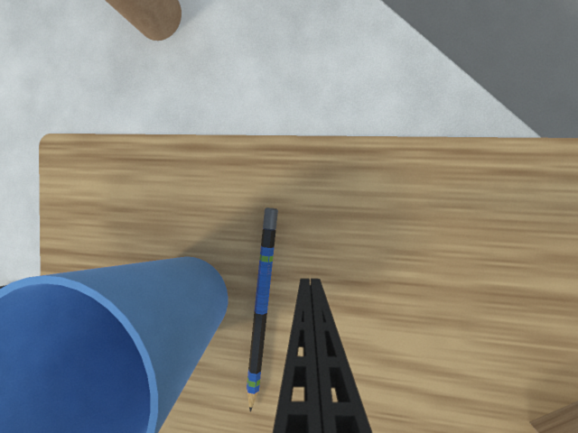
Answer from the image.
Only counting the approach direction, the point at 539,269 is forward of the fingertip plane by four centimetres.
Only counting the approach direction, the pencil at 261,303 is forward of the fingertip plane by four centimetres.
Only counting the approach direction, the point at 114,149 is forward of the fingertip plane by eleven centimetres.
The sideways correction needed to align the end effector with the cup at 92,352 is twelve centimetres left.
